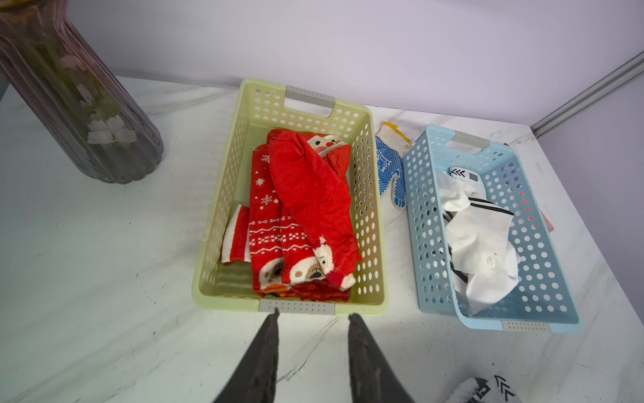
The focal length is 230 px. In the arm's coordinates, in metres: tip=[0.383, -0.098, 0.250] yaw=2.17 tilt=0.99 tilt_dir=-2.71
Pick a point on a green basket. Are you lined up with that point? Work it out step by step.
Green basket: pixel (223, 195)
Spot straight below the gripper: (272, 329)
Offset right in the image ~ -0.077 m
Offset up in the image ~ 0.132 m
Image right, in the arm's axes = (cos(yaw), sin(yaw)) = (cos(2.17), sin(2.17)) = (-0.564, 0.826)
Image up, in the arm's axes = (-sin(yaw), cos(yaw)) = (-0.826, -0.564)
Move = offset right * image right + offset up * image up = -0.077 * (-0.564, 0.826) + 0.132 * (-0.826, -0.564) = (-0.066, -0.138) m
Goal = tip + move = (0.383, -0.098) + (-0.066, -0.138) = (0.317, -0.236) m
Length of the move = sqrt((-0.066)**2 + (-0.138)**2) = 0.153 m
Lined up (within 0.02 m)? 0.153 >= 0.02, so no
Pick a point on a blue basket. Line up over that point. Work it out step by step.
Blue basket: pixel (417, 244)
Spot straight below the gripper: (272, 329)
Offset right in the image ~ 0.223 m
Offset up in the image ~ 0.113 m
Image right, in the arm's axes = (cos(yaw), sin(yaw)) = (cos(2.17), sin(2.17)) = (-0.564, 0.826)
Image up, in the arm's axes = (-sin(yaw), cos(yaw)) = (-0.826, -0.564)
Move = offset right * image right + offset up * image up = 0.223 * (-0.564, 0.826) + 0.113 * (-0.826, -0.564) = (-0.219, 0.120) m
Goal = tip + move = (0.383, -0.098) + (-0.219, 0.120) = (0.164, 0.022) m
Length of the move = sqrt((-0.219)**2 + 0.120**2) = 0.250 m
Lined up before the move (within 0.02 m)? 0.250 >= 0.02, so no
